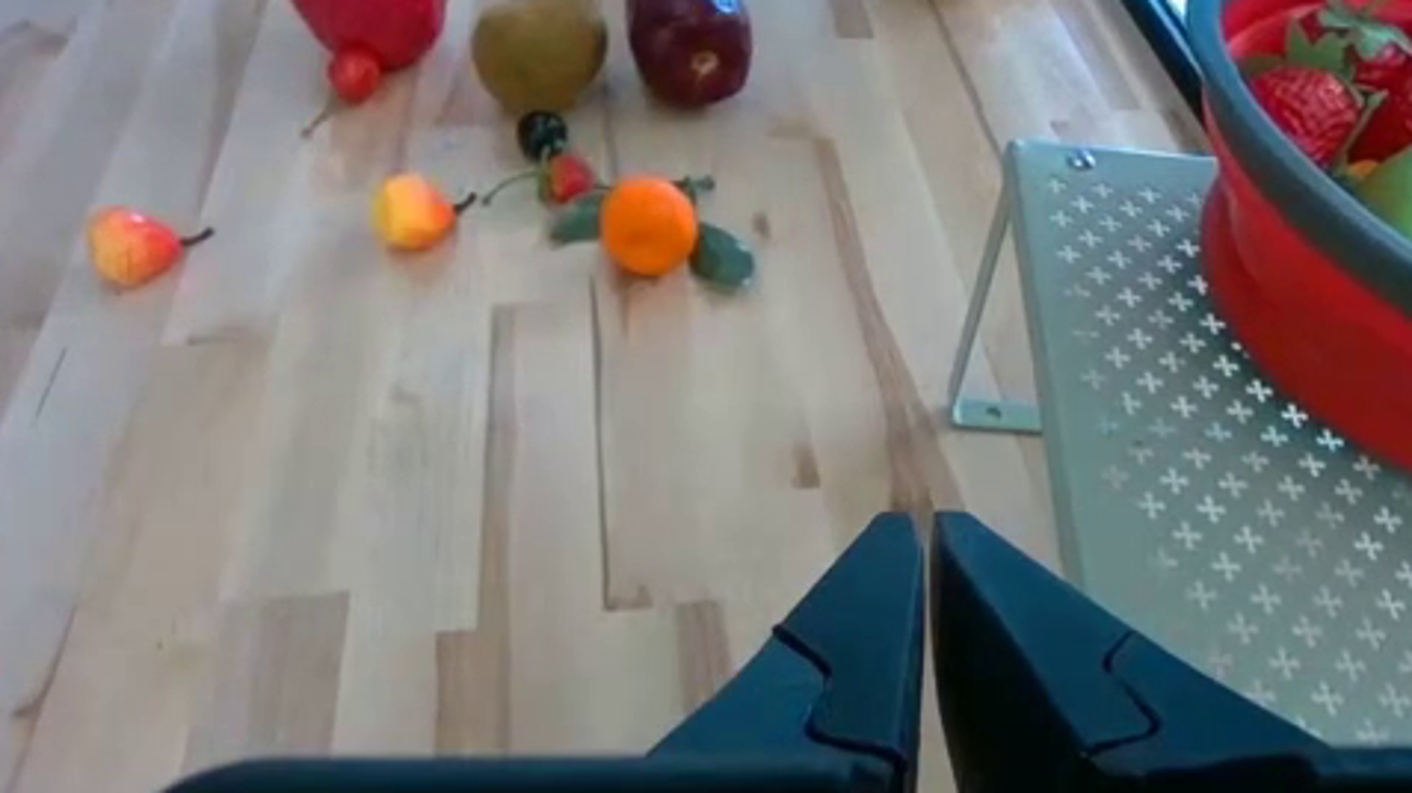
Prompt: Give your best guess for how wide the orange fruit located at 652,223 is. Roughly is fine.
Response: 4 cm

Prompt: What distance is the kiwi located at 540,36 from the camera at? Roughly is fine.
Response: 48 cm

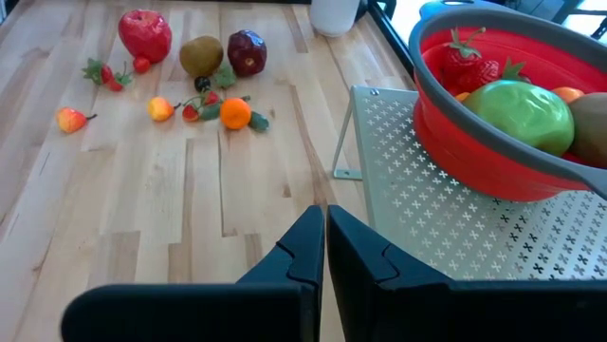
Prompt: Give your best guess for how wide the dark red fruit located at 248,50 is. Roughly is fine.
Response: 6 cm

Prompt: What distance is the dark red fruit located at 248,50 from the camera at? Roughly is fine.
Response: 49 cm

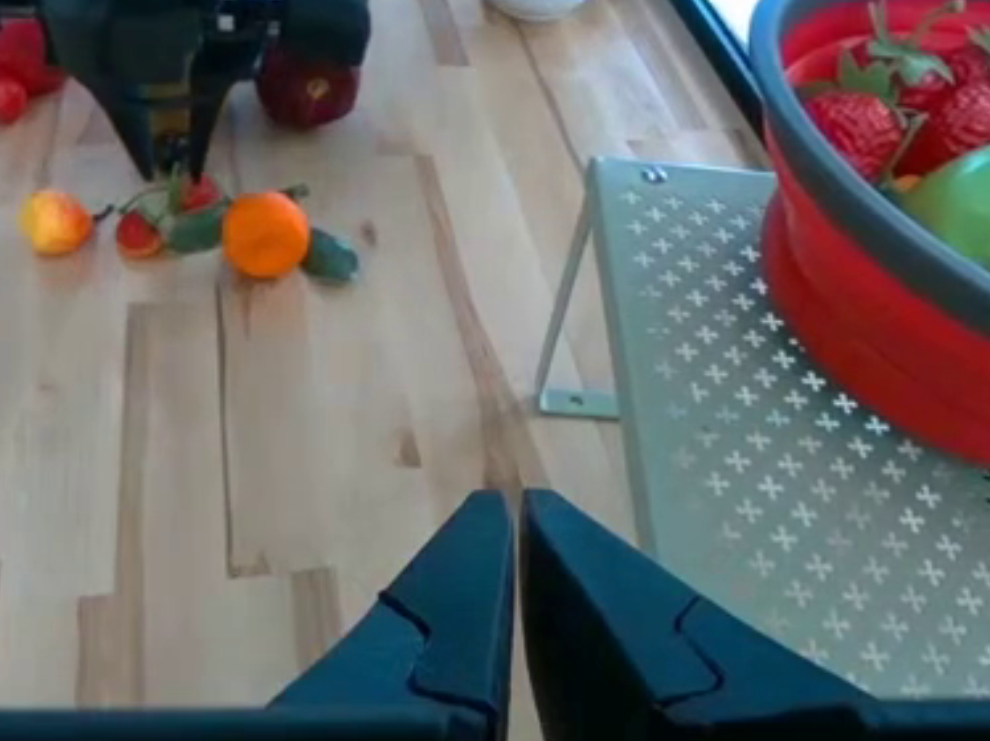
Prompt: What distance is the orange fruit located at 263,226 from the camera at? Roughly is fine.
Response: 42 cm

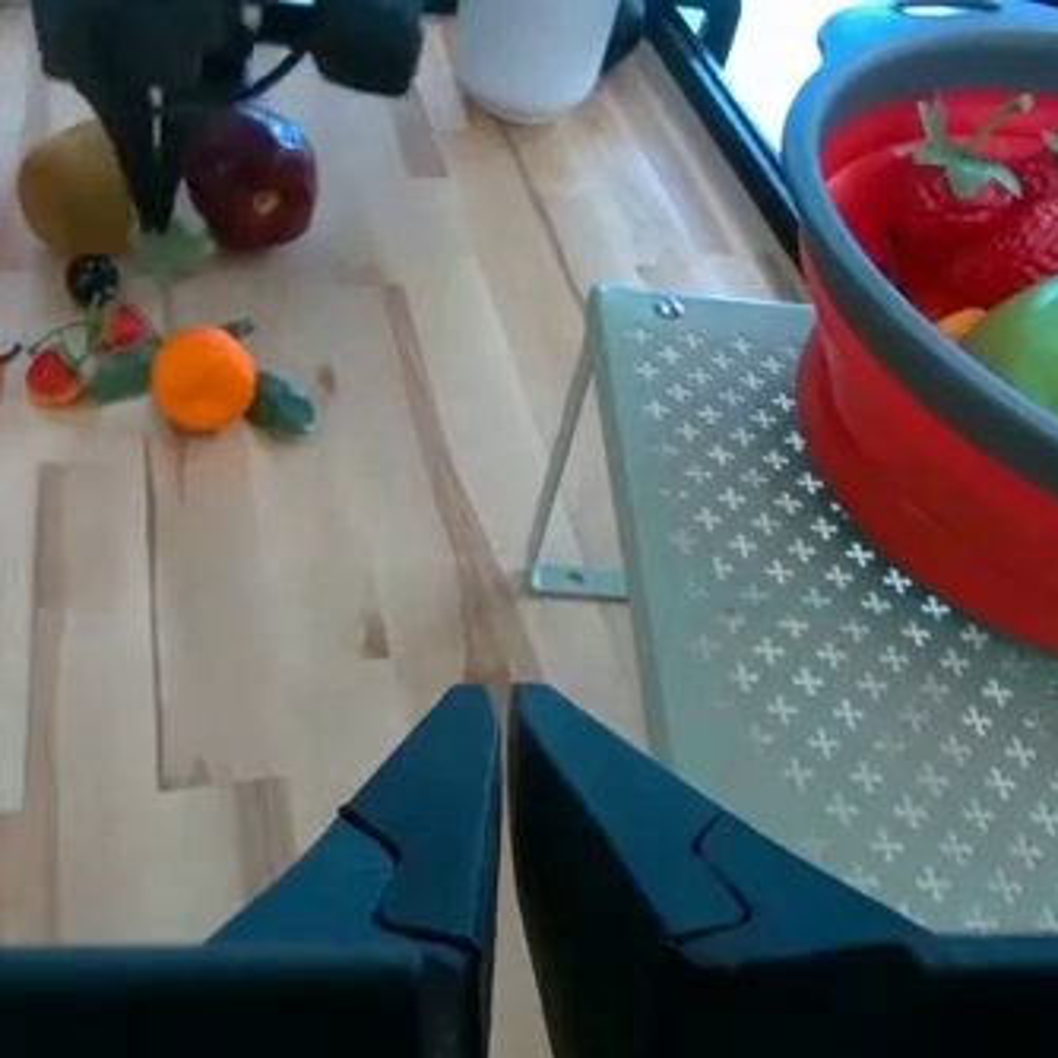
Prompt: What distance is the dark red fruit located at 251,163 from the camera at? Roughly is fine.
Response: 49 cm

